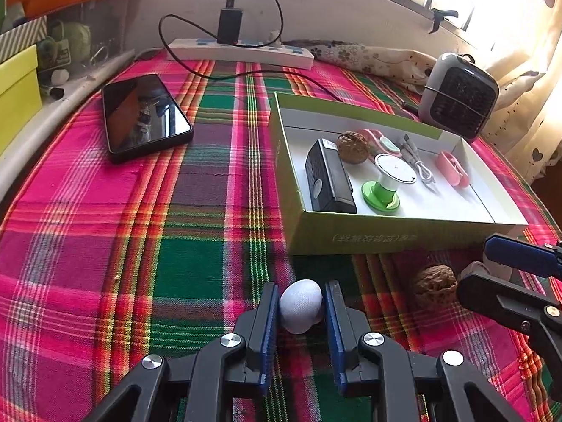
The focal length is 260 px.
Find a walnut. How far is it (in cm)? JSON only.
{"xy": [352, 146], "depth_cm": 20.6}
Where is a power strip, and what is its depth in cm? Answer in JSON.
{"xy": [188, 48], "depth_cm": 32.7}
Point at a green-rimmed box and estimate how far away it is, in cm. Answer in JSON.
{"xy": [482, 208], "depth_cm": 24.0}
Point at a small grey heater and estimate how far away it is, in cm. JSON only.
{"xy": [458, 100], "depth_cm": 31.0}
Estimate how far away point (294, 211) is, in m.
0.132
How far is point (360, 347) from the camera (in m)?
0.076
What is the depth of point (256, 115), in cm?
24.2
